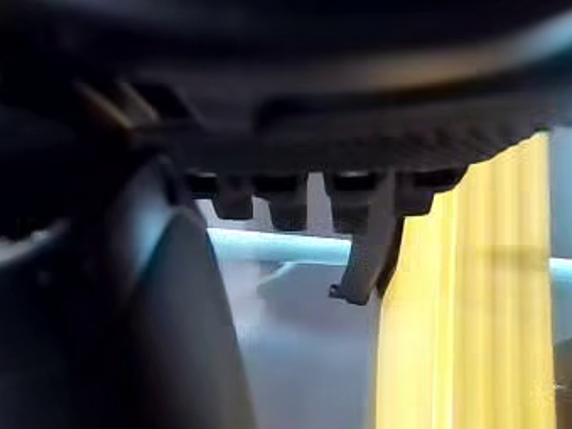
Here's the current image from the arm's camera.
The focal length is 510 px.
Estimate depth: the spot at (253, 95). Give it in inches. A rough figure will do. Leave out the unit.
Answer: 2
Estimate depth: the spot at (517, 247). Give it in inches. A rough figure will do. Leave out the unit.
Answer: 9
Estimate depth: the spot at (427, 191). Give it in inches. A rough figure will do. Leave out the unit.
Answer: 5
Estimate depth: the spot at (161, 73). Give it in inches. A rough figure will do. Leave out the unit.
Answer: 2
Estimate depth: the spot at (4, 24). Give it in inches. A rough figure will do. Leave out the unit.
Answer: 2
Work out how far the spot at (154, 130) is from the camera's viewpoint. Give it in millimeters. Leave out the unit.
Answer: 64
